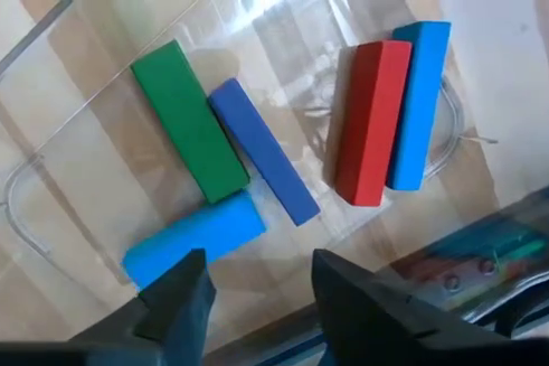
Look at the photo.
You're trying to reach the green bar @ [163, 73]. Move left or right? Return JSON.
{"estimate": "left"}

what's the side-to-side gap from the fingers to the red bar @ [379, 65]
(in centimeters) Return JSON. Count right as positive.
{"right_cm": 5.3}

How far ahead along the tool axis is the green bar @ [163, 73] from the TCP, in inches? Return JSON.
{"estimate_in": 2.8}

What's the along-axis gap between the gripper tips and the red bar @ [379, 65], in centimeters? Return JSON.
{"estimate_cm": 7.1}

